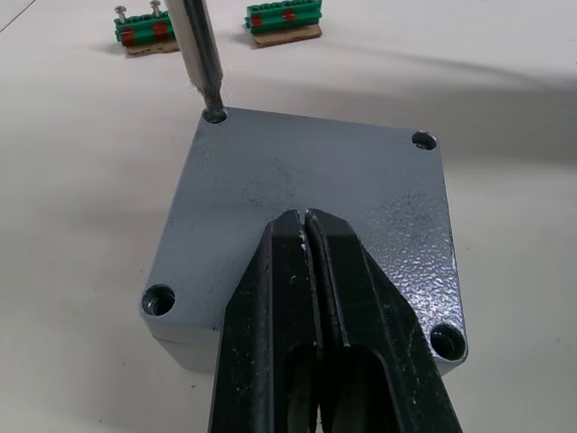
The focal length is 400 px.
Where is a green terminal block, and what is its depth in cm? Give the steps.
Position in the image: (287, 14)
Edges: (246, 21), (320, 8)
Size in pixels = √((320 - 246)² + (21 - 8)²) = 75 px
Actual size ≈ 4.8 cm
Distance from the camera = focal length · actual size / size in pixels = 400 · 4.8 / 75 = 25.6 cm
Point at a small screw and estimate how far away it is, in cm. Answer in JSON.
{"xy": [120, 9], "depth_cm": 22.7}
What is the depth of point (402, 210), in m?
0.110
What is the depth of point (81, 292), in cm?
15.3
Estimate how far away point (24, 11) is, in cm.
26.7
